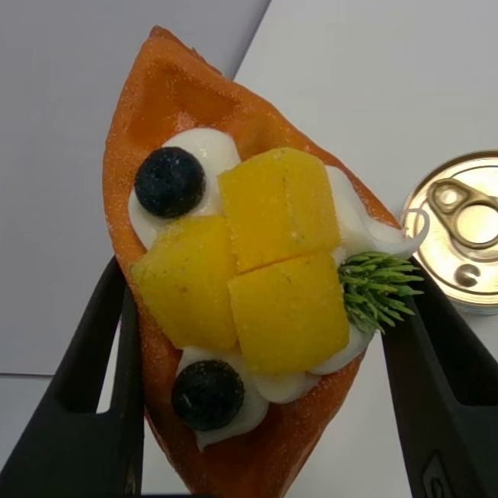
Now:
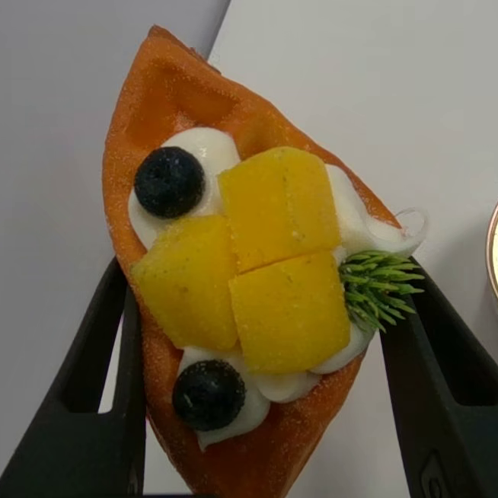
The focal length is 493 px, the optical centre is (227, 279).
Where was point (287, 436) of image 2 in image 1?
on the gripper
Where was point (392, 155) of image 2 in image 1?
[366, 148]
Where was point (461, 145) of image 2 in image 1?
[413, 145]
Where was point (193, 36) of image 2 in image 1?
[232, 42]
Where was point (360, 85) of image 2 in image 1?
[351, 93]
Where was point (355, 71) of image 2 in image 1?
[348, 81]
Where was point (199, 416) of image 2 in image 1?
on the gripper
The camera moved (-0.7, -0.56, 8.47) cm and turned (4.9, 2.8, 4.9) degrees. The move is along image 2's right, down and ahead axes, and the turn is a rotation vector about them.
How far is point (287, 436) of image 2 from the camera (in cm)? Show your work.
Match in image 1: it moves with the camera, so can't triangulate
Depth ≈ 10.5 cm
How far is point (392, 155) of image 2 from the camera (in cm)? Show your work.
Match in image 1: (366, 148)
Lens distortion: small
With the camera's turn undone = (366, 148) rotated by (-4.9, -2.8, -4.9) degrees = (328, 184)
Disparity in x = 328 − 392 = -64 px
Pixels from centre = 328 − 227 = 101 px
Depth = (focal length × move right − pixels from centre × move ahead) ÷ disparity = (493 × (-0.7) − 101 × 8.47) ÷ (-64) = (-345.1 − 855.47) ÷ (-64) = -1200.57 ÷ (-64) = 18.8 cm
